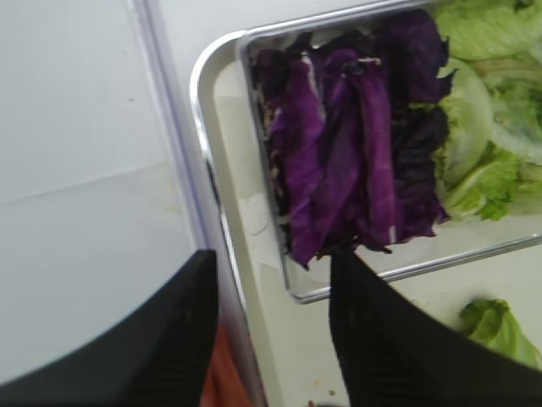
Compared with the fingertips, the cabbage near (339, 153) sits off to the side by 35 millimeters right.
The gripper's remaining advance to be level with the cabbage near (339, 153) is 106 millimeters.
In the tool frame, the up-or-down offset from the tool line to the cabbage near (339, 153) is 6 millimeters up.
